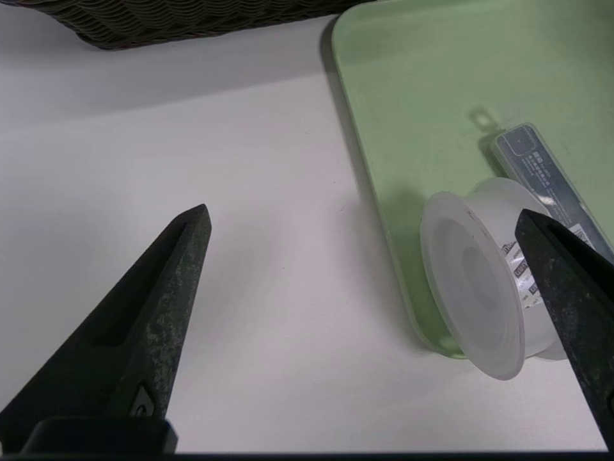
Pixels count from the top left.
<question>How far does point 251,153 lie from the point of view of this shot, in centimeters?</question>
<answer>29.5 centimeters</answer>
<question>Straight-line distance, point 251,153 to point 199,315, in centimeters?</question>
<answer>11.6 centimeters</answer>
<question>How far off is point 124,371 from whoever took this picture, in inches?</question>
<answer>2.8 inches</answer>
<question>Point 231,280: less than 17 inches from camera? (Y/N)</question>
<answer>Y</answer>
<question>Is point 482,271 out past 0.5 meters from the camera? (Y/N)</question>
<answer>N</answer>
